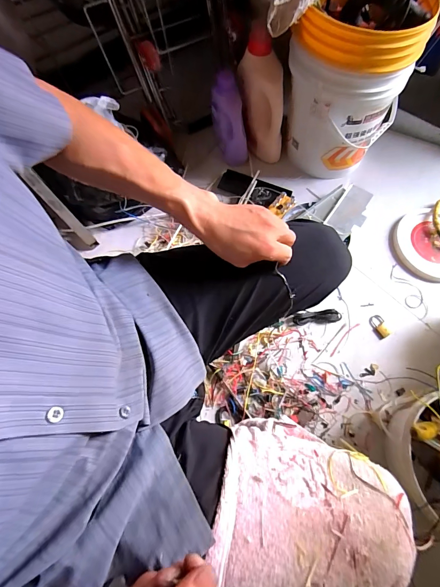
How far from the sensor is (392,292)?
2.702 ft

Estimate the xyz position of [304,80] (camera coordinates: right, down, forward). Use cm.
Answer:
(20.7, -51.7, 69.9)

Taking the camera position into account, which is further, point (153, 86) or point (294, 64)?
point (153, 86)

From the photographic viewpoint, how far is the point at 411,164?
941mm

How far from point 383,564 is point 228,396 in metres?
0.463

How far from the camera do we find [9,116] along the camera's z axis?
0.885ft

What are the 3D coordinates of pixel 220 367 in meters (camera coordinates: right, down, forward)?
(0.013, 0.162, 0.807)

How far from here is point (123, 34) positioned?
0.767 metres

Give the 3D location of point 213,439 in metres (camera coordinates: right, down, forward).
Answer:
(-0.001, 0.177, 0.446)

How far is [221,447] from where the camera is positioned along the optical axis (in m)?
0.429

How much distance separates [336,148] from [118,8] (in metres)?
0.641

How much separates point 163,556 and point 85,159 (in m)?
0.403

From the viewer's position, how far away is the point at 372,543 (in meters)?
0.351

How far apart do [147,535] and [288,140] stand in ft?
3.122

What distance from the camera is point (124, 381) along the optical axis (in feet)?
1.134

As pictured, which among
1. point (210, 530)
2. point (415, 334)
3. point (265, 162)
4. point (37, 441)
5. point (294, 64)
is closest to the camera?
point (37, 441)

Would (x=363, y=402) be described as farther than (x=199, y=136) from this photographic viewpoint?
No

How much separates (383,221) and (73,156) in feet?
2.692

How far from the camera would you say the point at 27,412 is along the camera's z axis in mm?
261

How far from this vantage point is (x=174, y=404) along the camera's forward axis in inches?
15.47

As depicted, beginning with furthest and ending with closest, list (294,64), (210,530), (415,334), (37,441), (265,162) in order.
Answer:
(265,162)
(415,334)
(294,64)
(210,530)
(37,441)

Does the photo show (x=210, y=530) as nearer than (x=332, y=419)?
Yes

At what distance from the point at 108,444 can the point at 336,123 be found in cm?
80.7
